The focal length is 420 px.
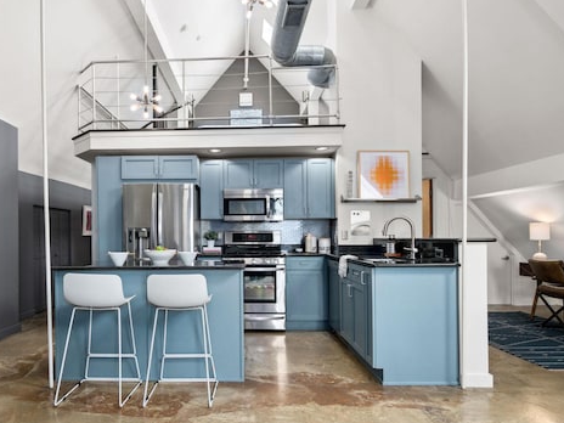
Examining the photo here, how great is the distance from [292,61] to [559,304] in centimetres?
551

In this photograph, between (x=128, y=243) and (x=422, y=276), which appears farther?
(x=128, y=243)

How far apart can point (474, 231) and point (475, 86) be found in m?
2.92

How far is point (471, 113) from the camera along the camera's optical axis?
5527mm

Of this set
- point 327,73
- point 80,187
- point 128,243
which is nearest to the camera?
point 128,243

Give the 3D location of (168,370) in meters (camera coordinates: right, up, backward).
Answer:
(-0.93, -1.29, -3.47)

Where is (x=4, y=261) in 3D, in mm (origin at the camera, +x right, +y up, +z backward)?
(-3373, -612, -4982)

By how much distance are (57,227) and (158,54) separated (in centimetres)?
360

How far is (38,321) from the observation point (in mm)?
5796

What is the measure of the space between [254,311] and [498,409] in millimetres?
2939

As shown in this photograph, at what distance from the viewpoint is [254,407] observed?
9.88 feet

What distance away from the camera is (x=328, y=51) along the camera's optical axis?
5.89 m

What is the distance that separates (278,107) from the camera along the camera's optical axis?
12049mm

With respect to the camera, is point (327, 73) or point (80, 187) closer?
point (327, 73)

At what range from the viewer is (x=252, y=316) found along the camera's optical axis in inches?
211

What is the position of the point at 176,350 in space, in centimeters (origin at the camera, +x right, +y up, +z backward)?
(-86, -114, -347)

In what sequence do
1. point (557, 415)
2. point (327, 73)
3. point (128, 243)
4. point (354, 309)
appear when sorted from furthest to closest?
1. point (327, 73)
2. point (128, 243)
3. point (354, 309)
4. point (557, 415)

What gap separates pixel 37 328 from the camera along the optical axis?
536cm

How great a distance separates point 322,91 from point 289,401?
591cm

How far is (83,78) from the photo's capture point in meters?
5.88

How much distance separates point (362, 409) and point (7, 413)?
2.44 metres

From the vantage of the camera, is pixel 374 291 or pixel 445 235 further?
pixel 445 235

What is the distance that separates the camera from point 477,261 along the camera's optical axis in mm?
3519
